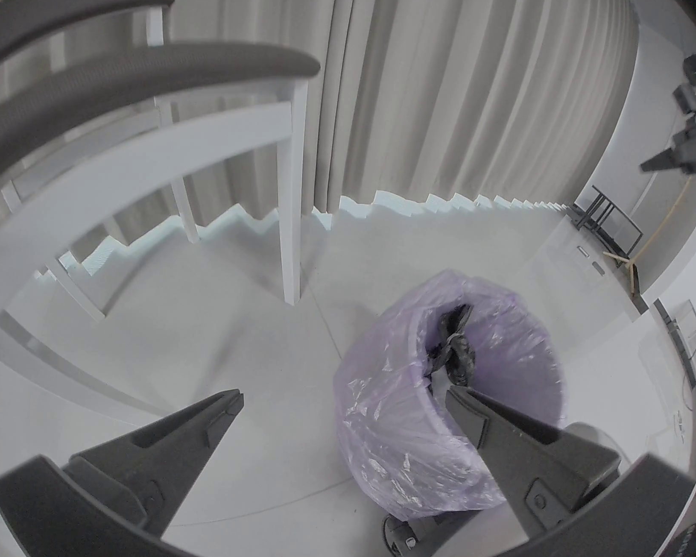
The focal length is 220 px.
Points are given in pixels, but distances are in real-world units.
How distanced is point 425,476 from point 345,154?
69.9 centimetres

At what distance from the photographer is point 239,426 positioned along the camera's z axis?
30.4 centimetres

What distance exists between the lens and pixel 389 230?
2.478 feet

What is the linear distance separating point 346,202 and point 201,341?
2.235 feet

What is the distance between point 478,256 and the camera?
754 mm

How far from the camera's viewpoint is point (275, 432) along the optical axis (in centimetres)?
31.0

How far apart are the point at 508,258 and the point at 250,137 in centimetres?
97.5

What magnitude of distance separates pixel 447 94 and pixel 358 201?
0.48 metres

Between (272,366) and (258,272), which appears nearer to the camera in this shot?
(272,366)

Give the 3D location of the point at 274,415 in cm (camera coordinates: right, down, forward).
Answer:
(-12.5, 23.5, 32.9)

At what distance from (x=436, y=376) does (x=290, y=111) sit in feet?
1.23

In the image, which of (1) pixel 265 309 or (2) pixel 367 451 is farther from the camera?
(1) pixel 265 309

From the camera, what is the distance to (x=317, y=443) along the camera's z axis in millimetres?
312

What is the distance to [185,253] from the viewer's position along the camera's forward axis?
0.53 meters

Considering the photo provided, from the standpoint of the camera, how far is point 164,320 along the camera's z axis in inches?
15.44

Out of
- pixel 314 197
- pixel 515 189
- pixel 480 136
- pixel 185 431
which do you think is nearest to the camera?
pixel 185 431

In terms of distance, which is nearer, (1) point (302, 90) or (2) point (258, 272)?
(1) point (302, 90)

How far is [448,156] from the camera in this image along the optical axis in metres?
0.80

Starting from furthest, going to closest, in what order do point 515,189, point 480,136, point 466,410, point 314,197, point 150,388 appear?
1. point 515,189
2. point 480,136
3. point 314,197
4. point 150,388
5. point 466,410

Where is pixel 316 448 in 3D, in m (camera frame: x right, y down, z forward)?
(-0.050, 0.281, 0.305)

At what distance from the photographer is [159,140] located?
102mm

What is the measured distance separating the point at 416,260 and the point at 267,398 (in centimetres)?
54.9

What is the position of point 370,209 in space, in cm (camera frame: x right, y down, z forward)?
(8.7, -26.4, 83.0)
